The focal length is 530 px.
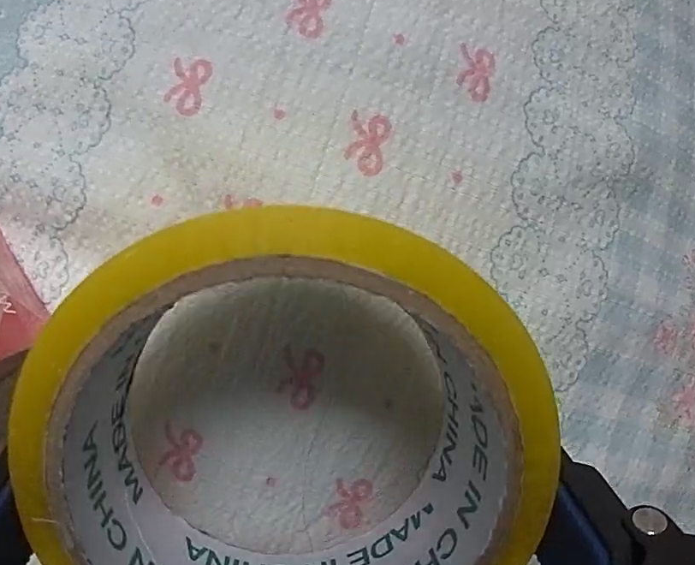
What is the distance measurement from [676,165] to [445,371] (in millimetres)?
105

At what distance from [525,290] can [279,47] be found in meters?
0.09

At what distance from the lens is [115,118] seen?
12.2 centimetres

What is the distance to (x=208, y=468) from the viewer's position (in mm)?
129

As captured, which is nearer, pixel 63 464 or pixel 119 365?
pixel 63 464

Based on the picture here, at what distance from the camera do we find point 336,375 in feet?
0.43

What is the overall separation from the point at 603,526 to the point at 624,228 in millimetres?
96

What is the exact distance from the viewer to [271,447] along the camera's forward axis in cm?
13.1

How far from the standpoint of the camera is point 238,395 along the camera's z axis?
12.9 cm

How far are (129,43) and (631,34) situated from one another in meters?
0.16

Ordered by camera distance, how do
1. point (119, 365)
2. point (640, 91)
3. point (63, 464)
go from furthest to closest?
point (640, 91) → point (119, 365) → point (63, 464)

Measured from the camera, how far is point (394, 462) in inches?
5.35

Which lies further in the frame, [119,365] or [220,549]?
[220,549]

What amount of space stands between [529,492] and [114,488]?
0.09 metres

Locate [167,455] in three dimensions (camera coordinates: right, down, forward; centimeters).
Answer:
(-4.7, 4.6, 12.8)

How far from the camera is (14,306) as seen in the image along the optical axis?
10.8cm

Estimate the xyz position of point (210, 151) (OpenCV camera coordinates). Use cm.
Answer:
(-3.4, -3.3, 12.6)

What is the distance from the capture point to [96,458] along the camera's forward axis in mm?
95

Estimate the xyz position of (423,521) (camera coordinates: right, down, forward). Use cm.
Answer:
(1.9, 5.7, 11.6)

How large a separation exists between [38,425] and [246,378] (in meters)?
0.06

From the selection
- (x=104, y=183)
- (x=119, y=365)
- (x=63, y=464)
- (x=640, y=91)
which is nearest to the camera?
(x=63, y=464)

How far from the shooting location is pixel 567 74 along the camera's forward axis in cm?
14.0

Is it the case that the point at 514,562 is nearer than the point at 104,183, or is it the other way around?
the point at 514,562
